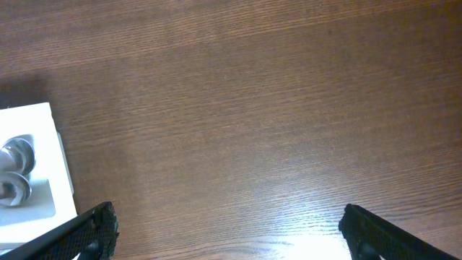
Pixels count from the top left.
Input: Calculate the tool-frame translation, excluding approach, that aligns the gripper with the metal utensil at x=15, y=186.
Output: Move the gripper 22.9 cm left and 8.8 cm down.
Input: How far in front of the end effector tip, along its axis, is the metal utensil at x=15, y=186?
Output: Around 12.7 cm forward.
